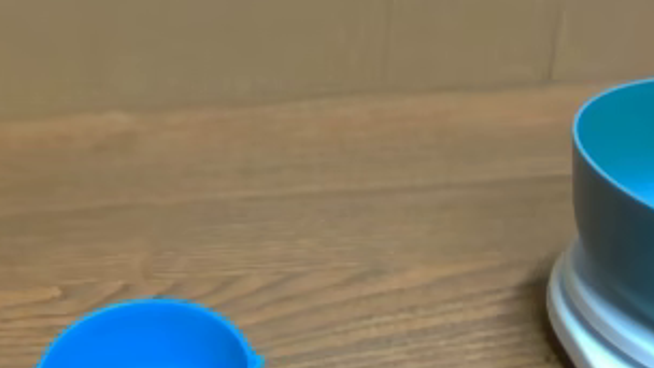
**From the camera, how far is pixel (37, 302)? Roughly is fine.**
367 millimetres.

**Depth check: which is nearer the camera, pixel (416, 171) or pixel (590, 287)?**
Pixel (590, 287).

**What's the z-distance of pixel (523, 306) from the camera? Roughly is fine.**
387 millimetres.

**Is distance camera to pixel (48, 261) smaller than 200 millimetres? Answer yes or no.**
No.

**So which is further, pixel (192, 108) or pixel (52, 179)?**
Pixel (192, 108).

